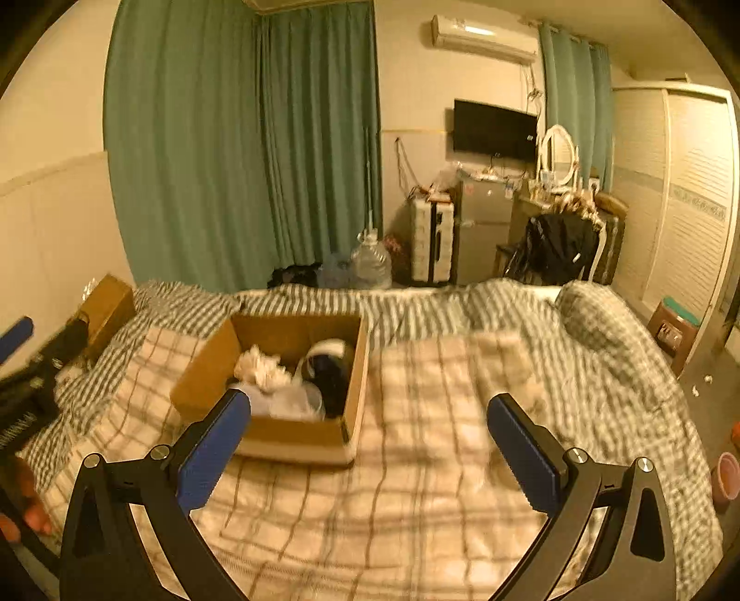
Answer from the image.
Does the surface at 210,498 appear closer to the camera than the surface at 459,76 in this picture?

yes

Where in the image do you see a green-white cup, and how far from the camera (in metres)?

not in view

What's the range from the camera to the surface at 280,294 in metres? Digits only.

0.61

